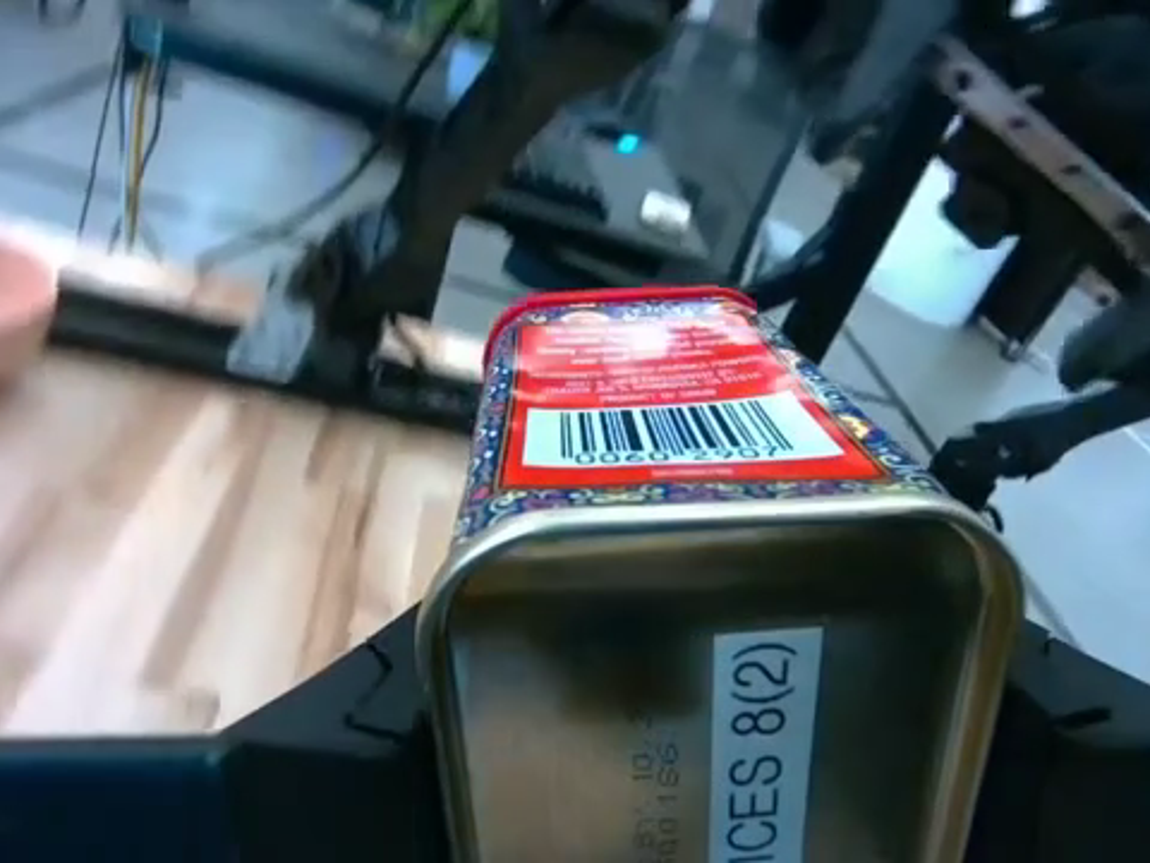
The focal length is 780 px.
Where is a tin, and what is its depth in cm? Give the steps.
Position in the image: (717, 619)
Endpoints: (439, 575), (1019, 575)
Apparent size = 1019 - 439 = 580 px
Real size: about 4.6 cm
Distance from the camera = focal length * real size / apparent size = 780 * 4.6 / 580 = 6.2 cm
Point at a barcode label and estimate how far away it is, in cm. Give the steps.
Position in the image: (743, 430)
Endpoints: (524, 440), (818, 424)
Apparent size = sqrt((818 - 524)^2 + (440 - 424)^2) = 294 px
Real size: about 2.9 cm
Distance from the camera = focal length * real size / apparent size = 780 * 2.9 / 294 = 7.7 cm
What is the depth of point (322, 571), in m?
0.497
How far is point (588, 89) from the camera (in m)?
0.448
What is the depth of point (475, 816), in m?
0.065
